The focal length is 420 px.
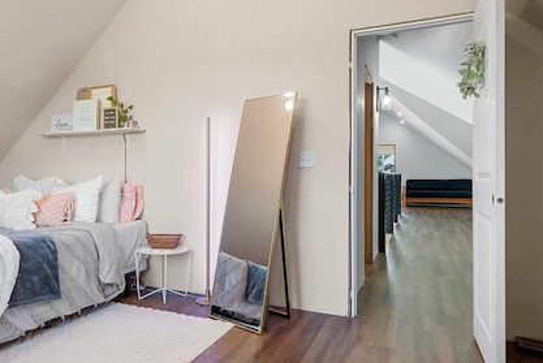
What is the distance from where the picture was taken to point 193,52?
3.47 meters

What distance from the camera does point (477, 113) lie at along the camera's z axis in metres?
2.62

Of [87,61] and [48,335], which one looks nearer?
[48,335]

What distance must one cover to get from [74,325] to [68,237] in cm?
60

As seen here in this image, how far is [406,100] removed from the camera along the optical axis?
8715 mm

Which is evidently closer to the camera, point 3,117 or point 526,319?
point 526,319

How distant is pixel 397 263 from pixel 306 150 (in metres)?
2.44

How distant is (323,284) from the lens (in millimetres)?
3103

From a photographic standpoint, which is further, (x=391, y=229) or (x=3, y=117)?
(x=391, y=229)

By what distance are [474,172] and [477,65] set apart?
0.68m

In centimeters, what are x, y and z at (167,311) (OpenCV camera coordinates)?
(-79, 98, 305)

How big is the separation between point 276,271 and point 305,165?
83 centimetres

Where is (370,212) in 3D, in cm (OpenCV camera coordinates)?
(111, 36, 496)

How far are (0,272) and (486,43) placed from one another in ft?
9.41

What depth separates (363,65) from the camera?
399cm

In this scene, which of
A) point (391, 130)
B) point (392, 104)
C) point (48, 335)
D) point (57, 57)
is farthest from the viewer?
point (391, 130)

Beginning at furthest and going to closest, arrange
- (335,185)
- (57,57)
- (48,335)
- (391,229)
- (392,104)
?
(392,104) > (391,229) > (57,57) > (335,185) > (48,335)

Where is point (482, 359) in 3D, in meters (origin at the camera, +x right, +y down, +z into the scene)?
(1.14, 0.98, 2.44)

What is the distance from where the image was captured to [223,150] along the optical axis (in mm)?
3400

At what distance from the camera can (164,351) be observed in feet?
7.69

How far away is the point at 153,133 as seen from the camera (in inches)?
142

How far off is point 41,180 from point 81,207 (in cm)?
81

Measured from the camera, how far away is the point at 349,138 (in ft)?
9.99
